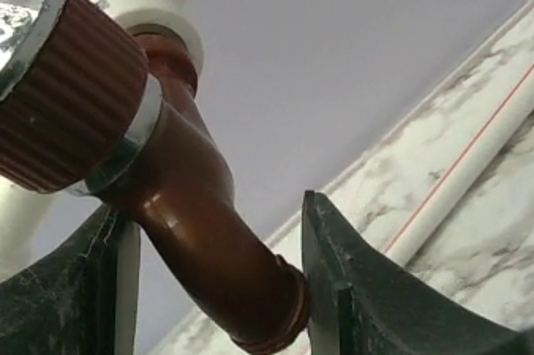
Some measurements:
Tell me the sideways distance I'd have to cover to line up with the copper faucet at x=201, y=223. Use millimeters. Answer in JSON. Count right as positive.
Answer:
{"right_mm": -3}
